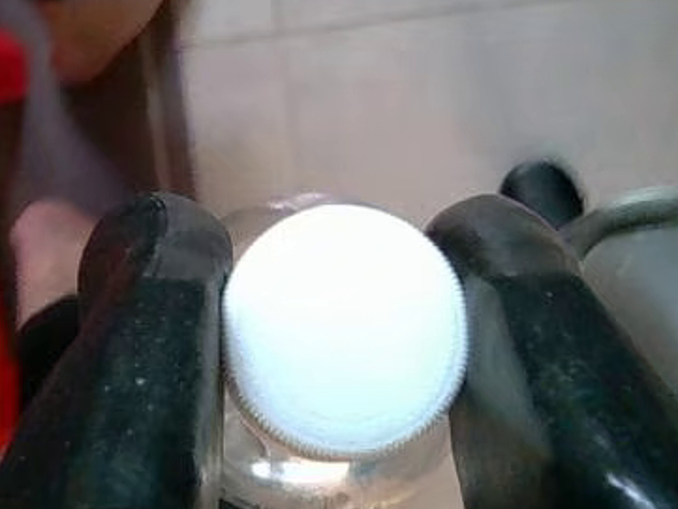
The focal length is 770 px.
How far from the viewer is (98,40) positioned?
0.58m

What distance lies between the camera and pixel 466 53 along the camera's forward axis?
62.5 centimetres

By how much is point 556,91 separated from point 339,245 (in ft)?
1.92

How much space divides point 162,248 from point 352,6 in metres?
0.58

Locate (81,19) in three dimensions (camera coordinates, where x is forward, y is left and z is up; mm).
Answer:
(532, 186, 170)

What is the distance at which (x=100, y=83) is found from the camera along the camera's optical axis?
0.64 metres

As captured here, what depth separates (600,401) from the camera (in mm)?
63

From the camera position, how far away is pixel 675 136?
0.63 meters

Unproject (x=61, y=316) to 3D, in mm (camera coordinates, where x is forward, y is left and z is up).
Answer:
(454, 168, -38)

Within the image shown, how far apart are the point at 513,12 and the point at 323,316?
1.947 feet

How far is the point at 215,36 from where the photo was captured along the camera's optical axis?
0.63 metres

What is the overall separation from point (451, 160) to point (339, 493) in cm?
55.7

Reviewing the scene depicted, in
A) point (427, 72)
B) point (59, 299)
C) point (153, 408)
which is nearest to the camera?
point (153, 408)

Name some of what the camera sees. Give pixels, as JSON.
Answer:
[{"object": "clear white-capped bottle", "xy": [340, 329]}]

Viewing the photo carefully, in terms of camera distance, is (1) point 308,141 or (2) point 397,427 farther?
(1) point 308,141

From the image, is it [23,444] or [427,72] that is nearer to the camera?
[23,444]

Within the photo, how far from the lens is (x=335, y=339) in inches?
3.18

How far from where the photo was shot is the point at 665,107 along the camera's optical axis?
0.63m
